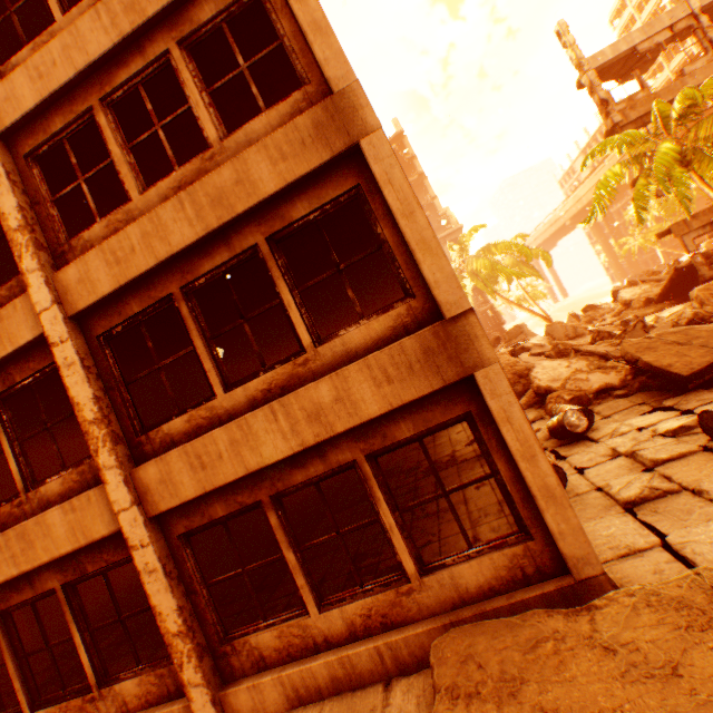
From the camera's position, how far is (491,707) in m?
2.76

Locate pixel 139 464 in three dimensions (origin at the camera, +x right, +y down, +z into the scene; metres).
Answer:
(-3.02, 1.50, 4.96)

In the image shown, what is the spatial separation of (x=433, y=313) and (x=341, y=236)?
3737 millimetres

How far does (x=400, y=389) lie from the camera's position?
4109 mm

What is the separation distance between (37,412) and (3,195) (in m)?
6.02

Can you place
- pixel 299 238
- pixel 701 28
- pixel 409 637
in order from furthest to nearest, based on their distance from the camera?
pixel 701 28
pixel 299 238
pixel 409 637

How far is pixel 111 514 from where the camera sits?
193 inches

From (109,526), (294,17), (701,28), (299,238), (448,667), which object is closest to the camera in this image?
(448,667)

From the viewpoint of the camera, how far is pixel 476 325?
155 inches

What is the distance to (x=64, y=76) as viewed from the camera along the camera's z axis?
5.03 m

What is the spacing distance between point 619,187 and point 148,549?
8289cm

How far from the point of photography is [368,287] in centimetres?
1193

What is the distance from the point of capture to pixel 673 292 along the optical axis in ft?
65.6

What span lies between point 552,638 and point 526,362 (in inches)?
515

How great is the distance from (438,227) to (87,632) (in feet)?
162

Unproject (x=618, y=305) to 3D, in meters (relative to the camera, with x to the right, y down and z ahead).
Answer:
(17.81, -3.44, 24.20)

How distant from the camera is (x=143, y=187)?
16.4ft

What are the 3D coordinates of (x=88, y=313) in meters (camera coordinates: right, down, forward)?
(-3.85, -0.62, 5.12)

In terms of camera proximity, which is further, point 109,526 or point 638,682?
point 109,526

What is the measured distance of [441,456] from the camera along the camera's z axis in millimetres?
10211

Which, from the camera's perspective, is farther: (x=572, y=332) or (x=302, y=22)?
(x=572, y=332)

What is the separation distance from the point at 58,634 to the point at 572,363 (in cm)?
1763
